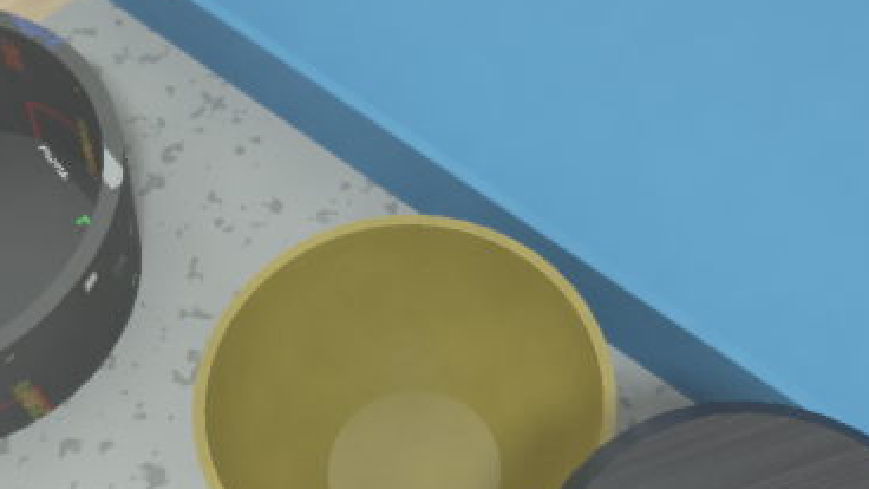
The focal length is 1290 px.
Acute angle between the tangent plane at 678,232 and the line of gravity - 90°
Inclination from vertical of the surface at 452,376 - 47°
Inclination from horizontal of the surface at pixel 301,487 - 46°
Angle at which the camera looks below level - 59°
